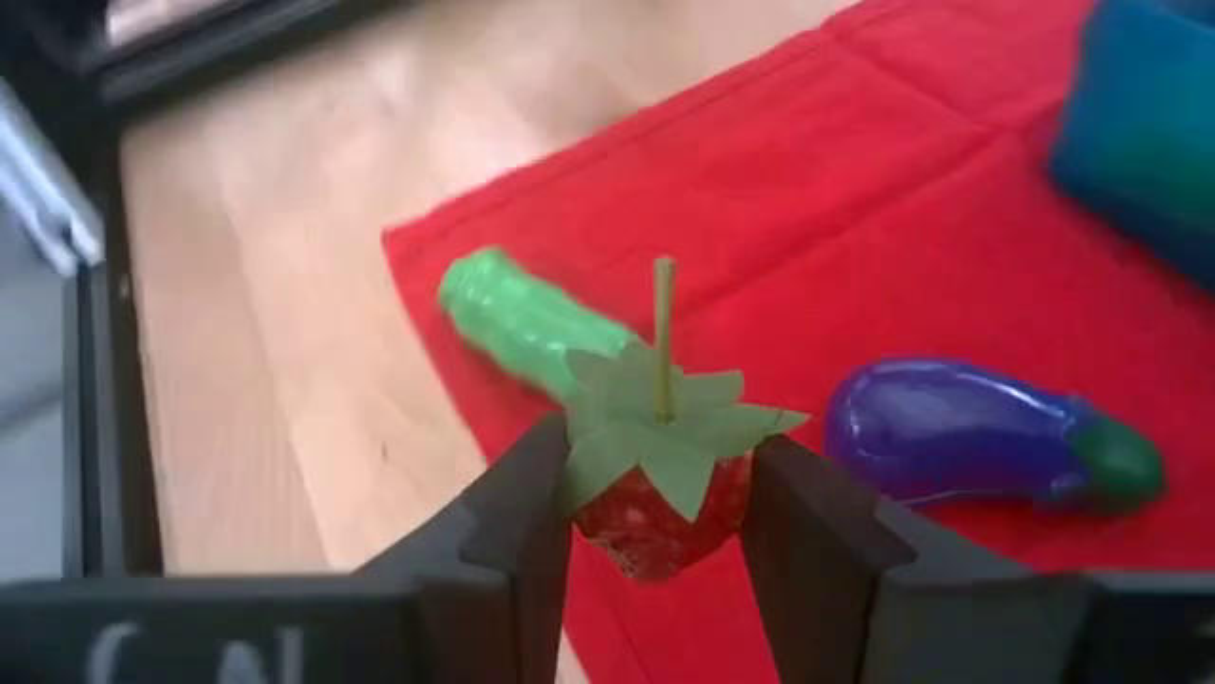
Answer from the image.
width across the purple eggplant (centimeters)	3.1
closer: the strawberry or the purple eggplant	strawberry
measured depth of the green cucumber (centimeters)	18.9
